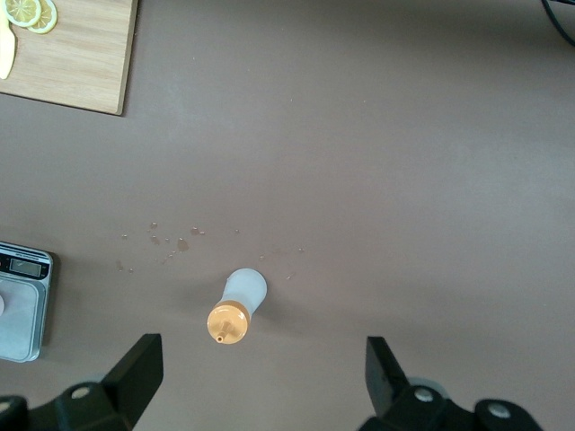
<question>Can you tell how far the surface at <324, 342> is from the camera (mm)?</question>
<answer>About 611 millimetres</answer>
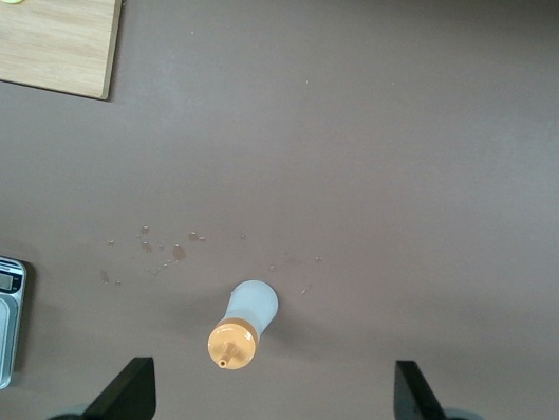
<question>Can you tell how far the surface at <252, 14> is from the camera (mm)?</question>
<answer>About 577 millimetres</answer>
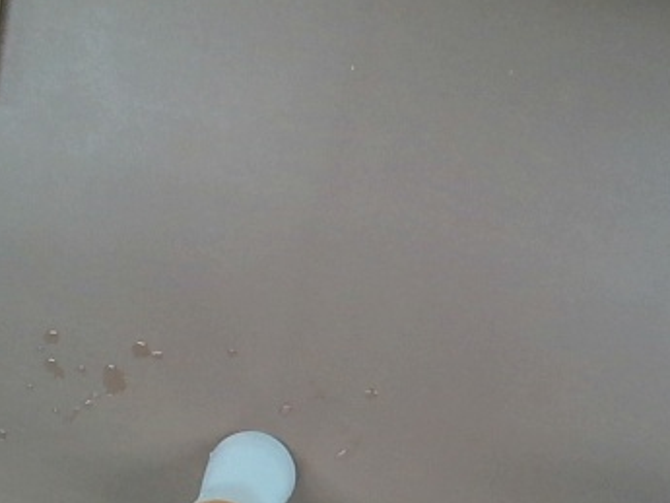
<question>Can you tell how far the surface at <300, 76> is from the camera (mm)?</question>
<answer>About 589 millimetres</answer>
